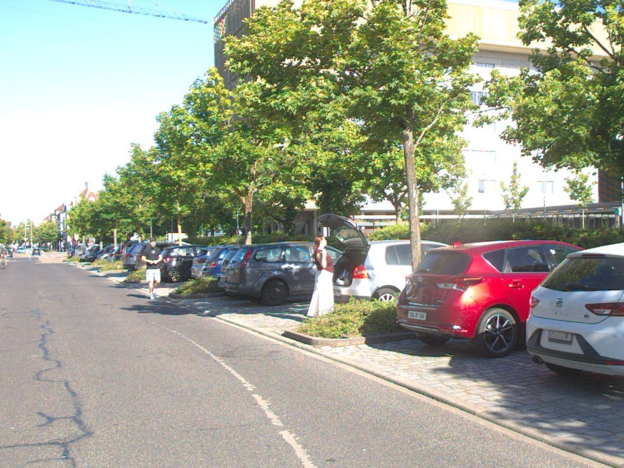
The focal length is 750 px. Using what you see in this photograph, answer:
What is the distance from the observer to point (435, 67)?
12.7 metres

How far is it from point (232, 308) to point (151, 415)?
12110 mm

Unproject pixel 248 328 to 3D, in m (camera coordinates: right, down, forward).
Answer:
(-1.23, 1.75, 14.73)

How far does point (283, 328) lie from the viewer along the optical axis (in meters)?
14.6

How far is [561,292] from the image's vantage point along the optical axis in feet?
25.0

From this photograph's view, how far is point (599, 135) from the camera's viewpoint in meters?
20.4

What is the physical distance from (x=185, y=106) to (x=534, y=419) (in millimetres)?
19035

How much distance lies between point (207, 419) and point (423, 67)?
23.0ft

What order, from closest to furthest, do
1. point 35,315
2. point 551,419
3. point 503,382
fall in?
point 551,419 < point 503,382 < point 35,315

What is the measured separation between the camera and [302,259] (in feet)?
63.5

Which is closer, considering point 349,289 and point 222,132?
point 349,289

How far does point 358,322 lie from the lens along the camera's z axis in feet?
39.7

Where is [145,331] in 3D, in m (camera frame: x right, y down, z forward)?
(-3.17, 1.77, 14.43)

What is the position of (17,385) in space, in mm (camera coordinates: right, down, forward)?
(-3456, 1692, 8991)

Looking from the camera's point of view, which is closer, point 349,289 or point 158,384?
point 158,384

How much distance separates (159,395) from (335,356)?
3.32 meters

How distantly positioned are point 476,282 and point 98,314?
38.5 ft

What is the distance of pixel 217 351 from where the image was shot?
11.4m

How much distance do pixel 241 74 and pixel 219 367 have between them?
514 cm

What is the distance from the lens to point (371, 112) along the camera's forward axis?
13.0 m

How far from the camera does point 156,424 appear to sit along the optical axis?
6860 mm

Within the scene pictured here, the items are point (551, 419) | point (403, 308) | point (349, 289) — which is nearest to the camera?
point (551, 419)

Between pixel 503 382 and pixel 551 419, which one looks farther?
pixel 503 382
